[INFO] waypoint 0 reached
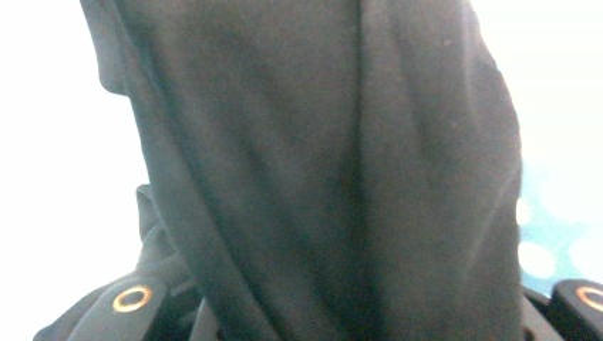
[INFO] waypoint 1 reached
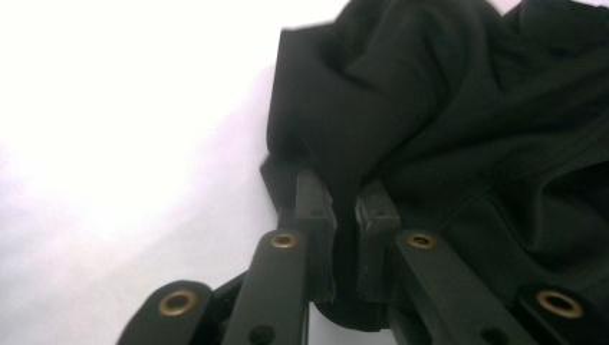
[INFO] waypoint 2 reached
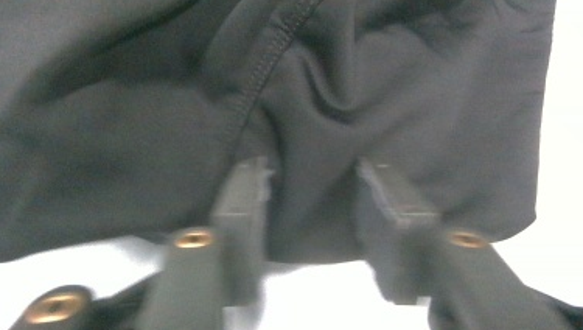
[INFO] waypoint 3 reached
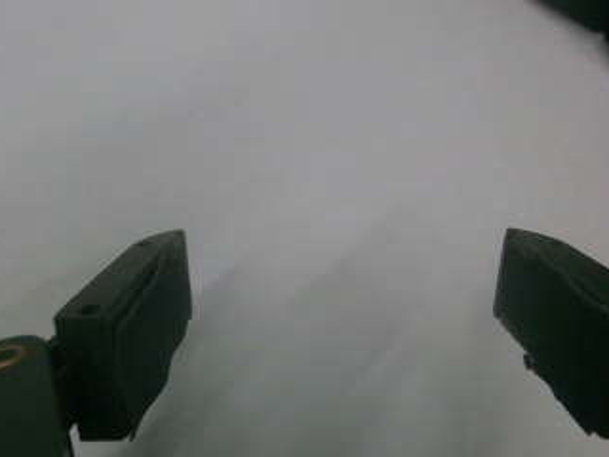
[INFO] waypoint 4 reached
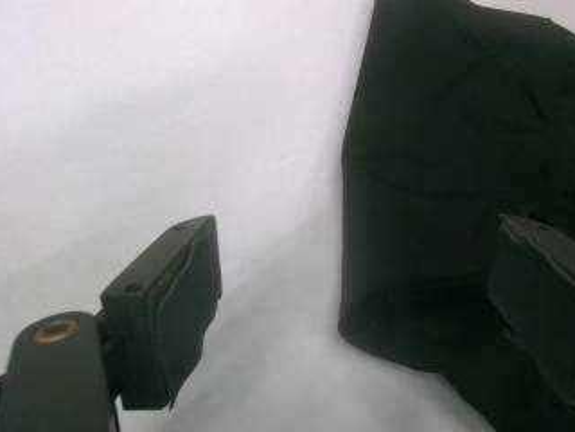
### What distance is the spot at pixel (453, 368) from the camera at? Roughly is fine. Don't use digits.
Twelve centimetres

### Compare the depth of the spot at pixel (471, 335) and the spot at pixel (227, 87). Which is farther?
The spot at pixel (227, 87)

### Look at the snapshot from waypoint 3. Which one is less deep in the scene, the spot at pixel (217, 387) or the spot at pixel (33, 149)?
The spot at pixel (217, 387)

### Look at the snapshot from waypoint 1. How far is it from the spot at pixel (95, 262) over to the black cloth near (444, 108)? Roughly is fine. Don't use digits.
Eighteen centimetres

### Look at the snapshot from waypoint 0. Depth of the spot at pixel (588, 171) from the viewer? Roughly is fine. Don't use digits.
Fifteen centimetres

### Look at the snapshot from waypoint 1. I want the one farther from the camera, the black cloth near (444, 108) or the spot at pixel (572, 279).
The black cloth near (444, 108)

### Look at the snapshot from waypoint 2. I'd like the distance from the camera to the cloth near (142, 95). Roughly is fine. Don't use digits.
Ten centimetres

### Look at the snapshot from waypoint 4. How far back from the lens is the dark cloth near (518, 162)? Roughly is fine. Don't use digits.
Eighteen centimetres

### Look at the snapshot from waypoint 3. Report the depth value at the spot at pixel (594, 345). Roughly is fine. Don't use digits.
Seven centimetres

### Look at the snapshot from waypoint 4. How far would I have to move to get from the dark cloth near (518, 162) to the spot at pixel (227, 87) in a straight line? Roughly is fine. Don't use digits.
Fourteen centimetres

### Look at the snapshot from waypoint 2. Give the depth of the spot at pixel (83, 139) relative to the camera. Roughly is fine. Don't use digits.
Nine centimetres

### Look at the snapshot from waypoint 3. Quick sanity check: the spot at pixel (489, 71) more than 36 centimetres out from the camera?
No

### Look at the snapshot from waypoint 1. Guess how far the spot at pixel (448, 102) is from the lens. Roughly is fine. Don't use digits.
Seventeen centimetres

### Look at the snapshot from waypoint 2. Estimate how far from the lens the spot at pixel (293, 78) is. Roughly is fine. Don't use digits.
Ten centimetres

